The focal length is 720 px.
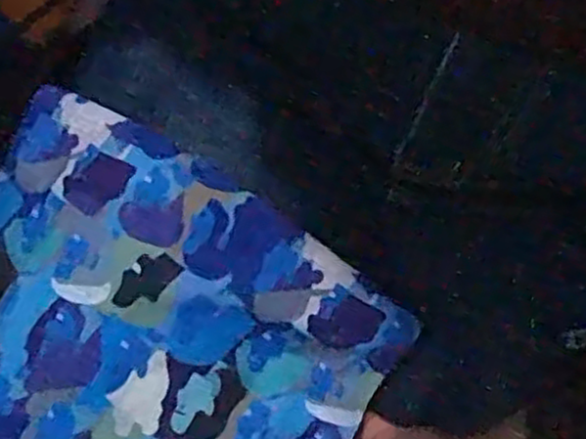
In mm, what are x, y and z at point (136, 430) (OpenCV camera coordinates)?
(-76, 102, 353)

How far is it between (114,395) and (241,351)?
64 millimetres

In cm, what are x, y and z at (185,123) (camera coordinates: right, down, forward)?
(-5.4, -4.8, 36.8)

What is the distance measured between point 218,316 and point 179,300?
0.021 meters

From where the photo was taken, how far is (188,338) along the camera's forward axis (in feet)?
1.181

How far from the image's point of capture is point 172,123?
0.369 m

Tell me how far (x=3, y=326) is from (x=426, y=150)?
0.234m

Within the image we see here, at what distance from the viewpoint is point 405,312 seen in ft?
1.222

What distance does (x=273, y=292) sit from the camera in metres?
0.365

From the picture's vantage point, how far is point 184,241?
14.13 inches

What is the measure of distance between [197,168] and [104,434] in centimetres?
13.6

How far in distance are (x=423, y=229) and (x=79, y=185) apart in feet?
0.588

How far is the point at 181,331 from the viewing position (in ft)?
1.176

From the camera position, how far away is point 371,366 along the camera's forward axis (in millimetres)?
371

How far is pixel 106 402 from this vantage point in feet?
1.152

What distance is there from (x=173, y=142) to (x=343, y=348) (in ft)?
0.449

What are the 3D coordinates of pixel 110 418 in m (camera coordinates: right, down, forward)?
(-0.088, 0.096, 0.351)

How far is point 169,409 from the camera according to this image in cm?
35.8
